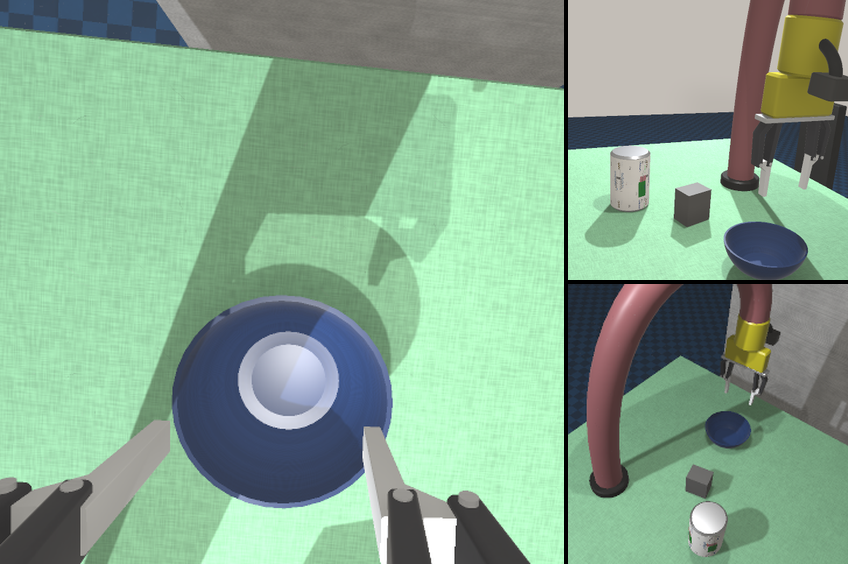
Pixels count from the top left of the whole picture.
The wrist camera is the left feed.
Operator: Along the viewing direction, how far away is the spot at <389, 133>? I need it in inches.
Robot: 10.2
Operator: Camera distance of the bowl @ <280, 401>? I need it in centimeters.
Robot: 28.0
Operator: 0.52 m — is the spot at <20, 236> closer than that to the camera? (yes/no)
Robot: yes
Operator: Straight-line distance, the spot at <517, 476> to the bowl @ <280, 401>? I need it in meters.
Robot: 0.171
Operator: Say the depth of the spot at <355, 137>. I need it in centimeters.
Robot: 26.2
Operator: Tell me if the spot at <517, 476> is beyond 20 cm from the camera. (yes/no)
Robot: yes
